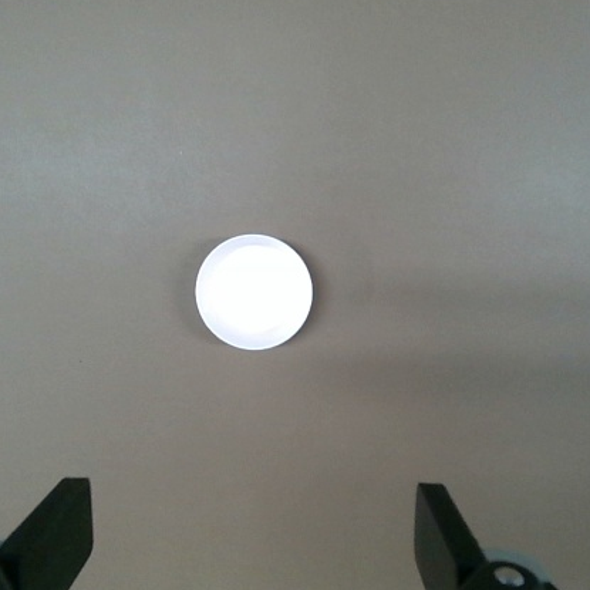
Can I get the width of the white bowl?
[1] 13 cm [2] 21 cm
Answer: [1] 13 cm
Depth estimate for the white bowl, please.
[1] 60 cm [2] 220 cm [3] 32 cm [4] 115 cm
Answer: [1] 60 cm
